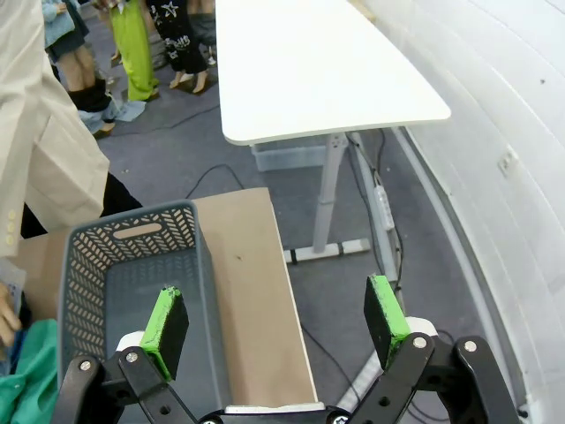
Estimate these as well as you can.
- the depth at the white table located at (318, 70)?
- 84.4 cm
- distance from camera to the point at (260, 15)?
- 110.3 cm
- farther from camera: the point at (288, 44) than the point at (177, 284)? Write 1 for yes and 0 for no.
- 1
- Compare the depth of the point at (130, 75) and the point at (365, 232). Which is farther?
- the point at (130, 75)
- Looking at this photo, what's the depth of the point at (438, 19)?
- 124.7 cm
